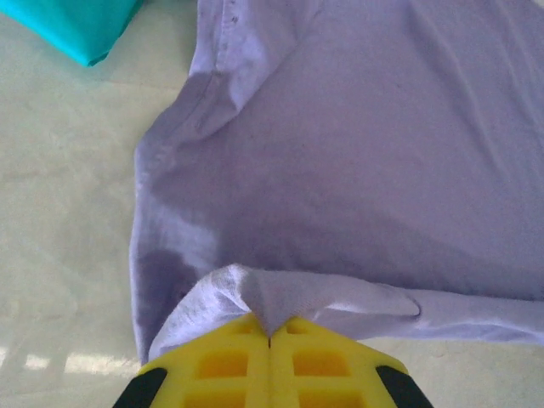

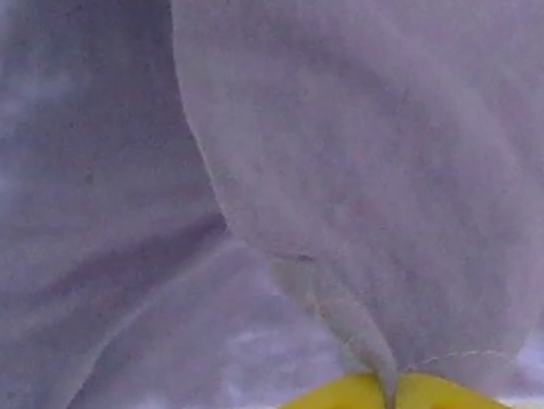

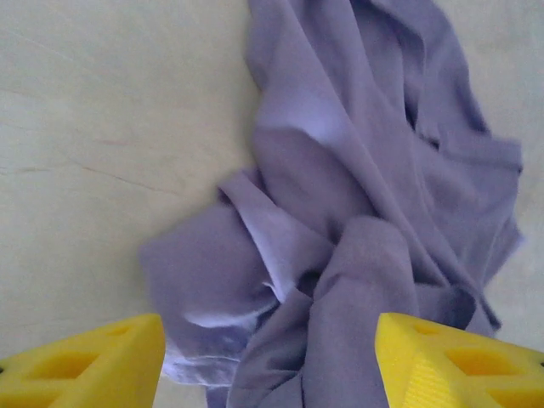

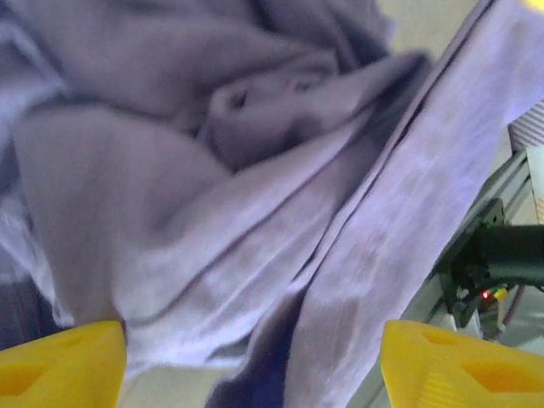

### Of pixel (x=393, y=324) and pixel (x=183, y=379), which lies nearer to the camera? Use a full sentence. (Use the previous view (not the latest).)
The nearer to the camera, of pixel (x=393, y=324) and pixel (x=183, y=379), is pixel (x=393, y=324).

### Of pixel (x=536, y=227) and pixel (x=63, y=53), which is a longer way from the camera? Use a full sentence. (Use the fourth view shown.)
Given pixel (x=536, y=227) and pixel (x=63, y=53), the farther one from the lens is pixel (x=536, y=227).

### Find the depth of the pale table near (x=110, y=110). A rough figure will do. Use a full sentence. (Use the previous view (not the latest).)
The pale table near (x=110, y=110) has a depth from the camera of 8 inches.

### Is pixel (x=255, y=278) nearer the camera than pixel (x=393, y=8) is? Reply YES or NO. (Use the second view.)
NO.

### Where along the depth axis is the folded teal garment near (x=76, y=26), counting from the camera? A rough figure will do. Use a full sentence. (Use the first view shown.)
The folded teal garment near (x=76, y=26) sits 6 inches from the camera.

